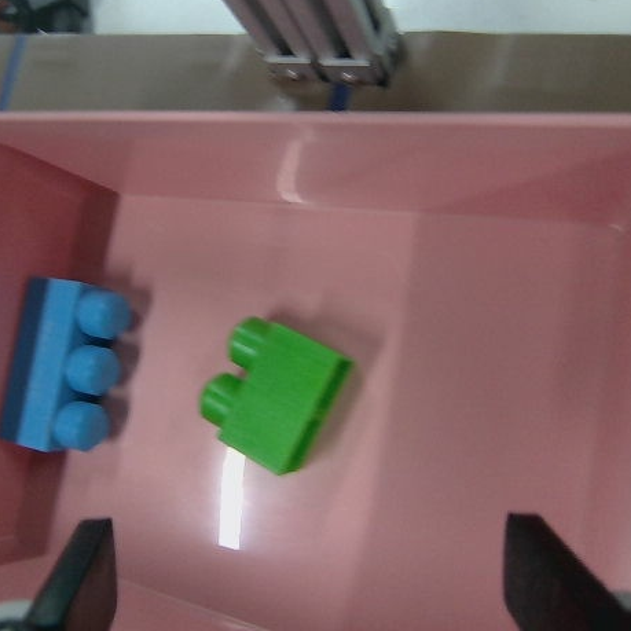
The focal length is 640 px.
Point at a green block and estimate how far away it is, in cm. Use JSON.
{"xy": [275, 392], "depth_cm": 30.2}
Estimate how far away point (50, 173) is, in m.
0.368
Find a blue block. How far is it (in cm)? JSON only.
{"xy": [65, 369], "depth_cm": 35.4}
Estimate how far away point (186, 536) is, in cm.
34.5
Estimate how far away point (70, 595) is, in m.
0.113
